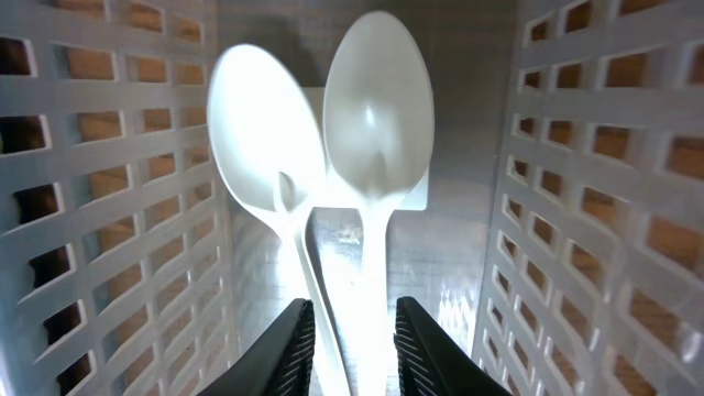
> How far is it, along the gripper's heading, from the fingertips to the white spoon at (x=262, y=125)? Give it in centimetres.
4.9 cm.
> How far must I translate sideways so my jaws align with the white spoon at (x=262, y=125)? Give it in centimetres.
Left by 3.0 cm.
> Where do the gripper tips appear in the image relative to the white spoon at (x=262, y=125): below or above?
Below.
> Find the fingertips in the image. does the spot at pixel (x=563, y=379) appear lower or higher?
Lower.
